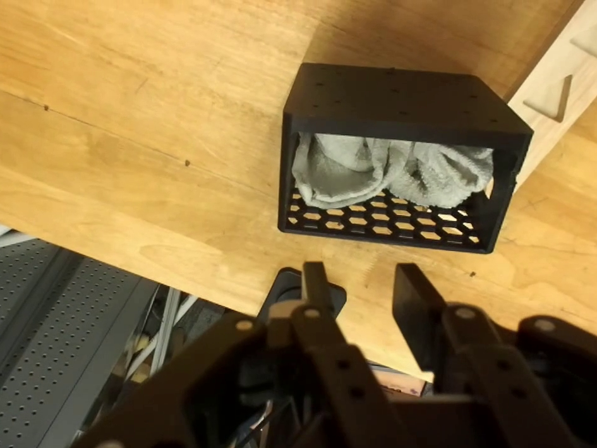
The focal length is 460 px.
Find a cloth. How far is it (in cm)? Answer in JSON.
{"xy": [347, 166], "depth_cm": 30.4}
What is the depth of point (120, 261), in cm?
49.9
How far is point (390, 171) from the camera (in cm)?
29.4
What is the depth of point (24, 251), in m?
1.143
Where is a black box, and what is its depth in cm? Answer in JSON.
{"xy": [386, 103], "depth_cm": 27.7}
